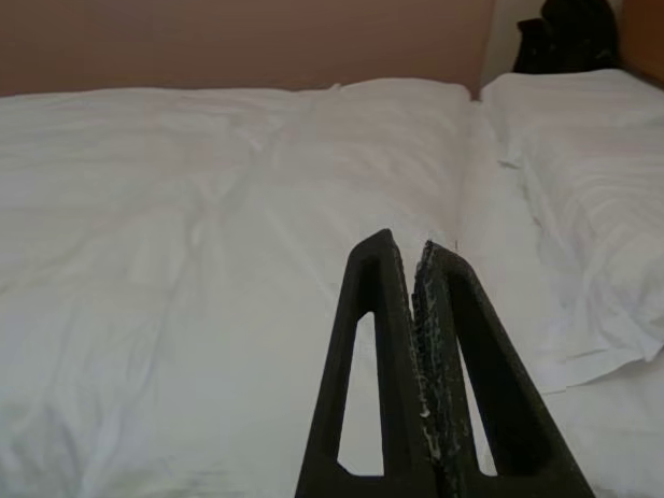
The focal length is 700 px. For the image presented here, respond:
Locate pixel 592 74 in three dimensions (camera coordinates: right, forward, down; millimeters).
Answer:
(714, 1907, -476)

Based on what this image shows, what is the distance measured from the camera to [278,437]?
0.551 meters

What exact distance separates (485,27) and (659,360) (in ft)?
7.616

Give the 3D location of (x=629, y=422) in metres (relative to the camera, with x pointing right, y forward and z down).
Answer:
(0.266, 0.602, 0.155)

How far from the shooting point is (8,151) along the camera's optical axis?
4.774 ft

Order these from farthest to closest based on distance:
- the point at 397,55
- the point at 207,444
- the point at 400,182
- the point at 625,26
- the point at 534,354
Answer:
1. the point at 397,55
2. the point at 625,26
3. the point at 400,182
4. the point at 534,354
5. the point at 207,444

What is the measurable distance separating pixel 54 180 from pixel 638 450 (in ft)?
3.413

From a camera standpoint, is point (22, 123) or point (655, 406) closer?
point (655, 406)

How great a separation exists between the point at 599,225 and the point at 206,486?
524 millimetres

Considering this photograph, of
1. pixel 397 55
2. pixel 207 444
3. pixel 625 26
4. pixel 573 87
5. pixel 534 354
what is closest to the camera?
pixel 207 444

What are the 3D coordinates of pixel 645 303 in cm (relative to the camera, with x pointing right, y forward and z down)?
(30.3, 65.7, 5.3)

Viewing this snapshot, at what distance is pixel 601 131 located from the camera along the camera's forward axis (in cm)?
126.6

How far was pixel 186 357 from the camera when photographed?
2.032ft

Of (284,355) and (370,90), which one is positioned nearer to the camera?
(284,355)

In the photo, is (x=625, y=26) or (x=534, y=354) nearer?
(x=534, y=354)

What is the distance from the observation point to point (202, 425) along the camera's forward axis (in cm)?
56.4

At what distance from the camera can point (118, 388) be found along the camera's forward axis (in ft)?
2.129

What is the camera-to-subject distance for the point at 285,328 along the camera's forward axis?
2.065 ft

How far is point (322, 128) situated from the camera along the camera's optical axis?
142.2 cm

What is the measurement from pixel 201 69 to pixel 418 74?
2.878 feet

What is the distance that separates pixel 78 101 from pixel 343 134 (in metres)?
1.064

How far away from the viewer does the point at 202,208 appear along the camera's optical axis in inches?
42.29

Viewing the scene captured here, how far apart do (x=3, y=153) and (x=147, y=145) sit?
0.281 meters
